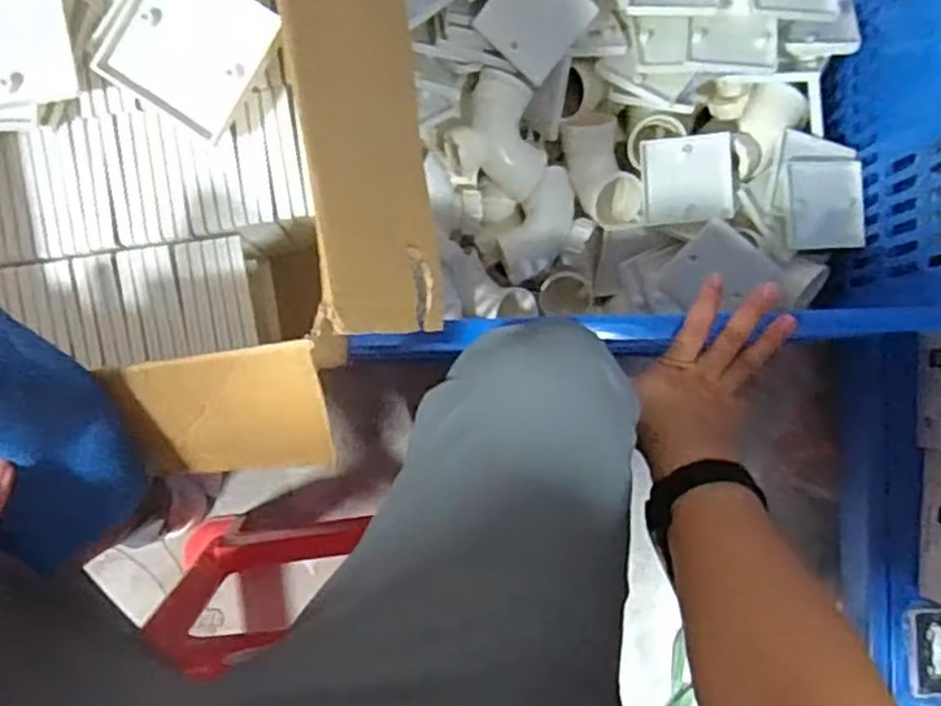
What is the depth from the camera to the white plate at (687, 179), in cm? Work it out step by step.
Opposite edges: (641, 176), (734, 176)
Real size parallel to the image plane ≈ 9.2 cm
Size in the image = 734 − 641 = 93 px
Focal length ≈ 750 px
Depth = focal length × real size ÷ size in the image = 750 × 9.2 ÷ 93 = 74.2 cm
